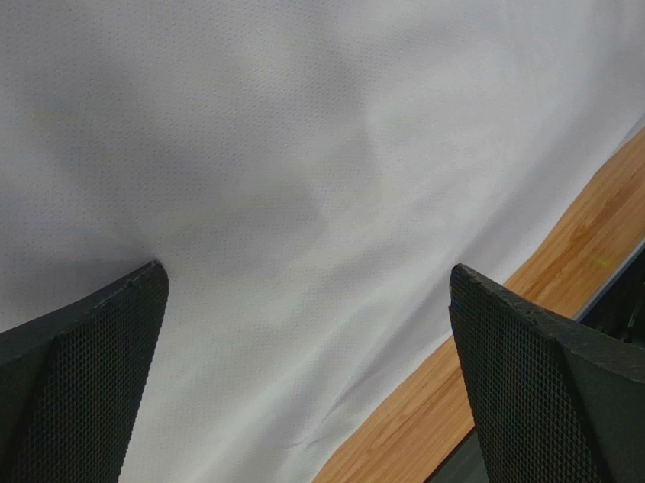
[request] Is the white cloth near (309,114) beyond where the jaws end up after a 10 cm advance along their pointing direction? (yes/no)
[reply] no
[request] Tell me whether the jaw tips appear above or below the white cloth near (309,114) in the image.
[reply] below
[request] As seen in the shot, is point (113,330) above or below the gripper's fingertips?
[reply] below
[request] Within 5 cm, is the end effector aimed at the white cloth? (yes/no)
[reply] yes
